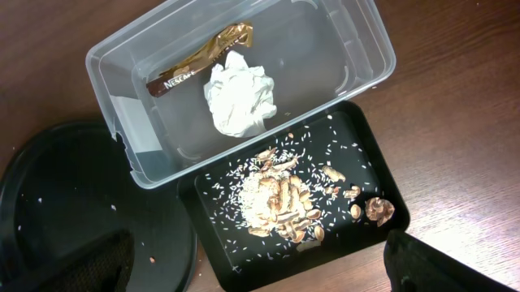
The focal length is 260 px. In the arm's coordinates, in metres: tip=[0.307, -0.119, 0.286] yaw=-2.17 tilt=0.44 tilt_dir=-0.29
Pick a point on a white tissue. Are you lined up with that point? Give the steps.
White tissue: pixel (239, 95)
Going straight down, the gripper lands at: (286, 167)
Error right in the image ≈ -0.060 m
Error up in the image ≈ 0.097 m
Image right, in the arm's axes = (cos(yaw), sin(yaw)) = (cos(-2.17), sin(-2.17)) = (-0.564, -0.826)
Image up, in the arm's axes = (-sin(yaw), cos(yaw)) = (0.826, -0.564)
Move = error right · image right + error up · image up = -0.060 · (-0.564, -0.826) + 0.097 · (0.826, -0.564) = (0.114, -0.005) m
Target = tip + move = (0.307, -0.119) + (0.114, -0.005) = (0.421, -0.124) m
Length of the move = √(0.114² + (-0.005)²) = 0.114 m
Lined up (within 0.02 m)? 0.114 ≥ 0.02, so no
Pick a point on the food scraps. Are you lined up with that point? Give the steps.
Food scraps: pixel (275, 201)
Going straight down, the gripper lands at: (286, 167)
Error right in the image ≈ -0.017 m
Error up in the image ≈ -0.049 m
Image right, in the arm's axes = (cos(yaw), sin(yaw)) = (cos(-2.17), sin(-2.17)) = (-0.564, -0.826)
Image up, in the arm's axes = (-sin(yaw), cos(yaw)) = (0.826, -0.564)
Move = error right · image right + error up · image up = -0.017 · (-0.564, -0.826) + (-0.049) · (0.826, -0.564) = (-0.031, 0.042) m
Target = tip + move = (0.307, -0.119) + (-0.031, 0.042) = (0.276, -0.077) m
Length of the move = √((-0.031)² + 0.042²) = 0.052 m
Lined up (within 0.02 m)? 0.052 ≥ 0.02, so no
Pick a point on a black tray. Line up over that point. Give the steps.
Black tray: pixel (383, 174)
Going straight down, the gripper lands at: (286, 167)
Error right in the image ≈ 0.129 m
Error up in the image ≈ -0.006 m
Image right, in the arm's axes = (cos(yaw), sin(yaw)) = (cos(-2.17), sin(-2.17)) = (-0.564, -0.826)
Image up, in the arm's axes = (-sin(yaw), cos(yaw)) = (0.826, -0.564)
Move = error right · image right + error up · image up = 0.129 · (-0.564, -0.826) + (-0.006) · (0.826, -0.564) = (-0.078, -0.103) m
Target = tip + move = (0.307, -0.119) + (-0.078, -0.103) = (0.229, -0.222) m
Length of the move = √((-0.078)² + (-0.103)²) = 0.129 m
Lined up to begin with (within 0.02 m)? 0.129 ≥ 0.02, so no
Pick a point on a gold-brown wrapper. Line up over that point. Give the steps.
Gold-brown wrapper: pixel (199, 59)
Going straight down, the gripper lands at: (286, 167)
Error right in the image ≈ -0.125 m
Error up in the image ≈ 0.154 m
Image right, in the arm's axes = (cos(yaw), sin(yaw)) = (cos(-2.17), sin(-2.17)) = (-0.564, -0.826)
Image up, in the arm's axes = (-sin(yaw), cos(yaw)) = (0.826, -0.564)
Move = error right · image right + error up · image up = -0.125 · (-0.564, -0.826) + 0.154 · (0.826, -0.564) = (0.198, 0.016) m
Target = tip + move = (0.307, -0.119) + (0.198, 0.016) = (0.505, -0.103) m
Length of the move = √(0.198² + 0.016²) = 0.199 m
Lined up to begin with (within 0.02 m)? 0.199 ≥ 0.02, so no
